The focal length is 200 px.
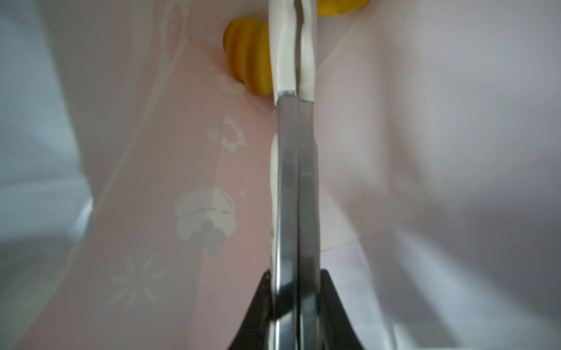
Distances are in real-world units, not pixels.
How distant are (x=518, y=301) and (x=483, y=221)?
0.131 feet

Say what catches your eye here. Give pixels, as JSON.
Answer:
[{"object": "yellow pastry", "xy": [245, 57]}]

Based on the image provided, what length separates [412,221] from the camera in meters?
0.142

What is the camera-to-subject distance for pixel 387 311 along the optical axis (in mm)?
153

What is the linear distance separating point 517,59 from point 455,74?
0.026m

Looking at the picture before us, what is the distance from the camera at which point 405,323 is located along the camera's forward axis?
0.143m

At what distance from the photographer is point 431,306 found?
0.132m

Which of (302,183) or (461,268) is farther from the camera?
(461,268)

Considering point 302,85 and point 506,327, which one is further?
point 506,327

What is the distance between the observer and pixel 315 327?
0.070 m

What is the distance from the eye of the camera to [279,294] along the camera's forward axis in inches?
2.76

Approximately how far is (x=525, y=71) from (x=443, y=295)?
131 mm

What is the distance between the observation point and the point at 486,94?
11.4cm

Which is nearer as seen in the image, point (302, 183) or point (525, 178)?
point (302, 183)

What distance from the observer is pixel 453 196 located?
4.91 inches

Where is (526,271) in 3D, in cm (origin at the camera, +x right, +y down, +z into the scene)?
(12.1, 5.0, 10.2)

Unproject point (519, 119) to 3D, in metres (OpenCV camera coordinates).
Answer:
(0.120, -0.025, 0.105)
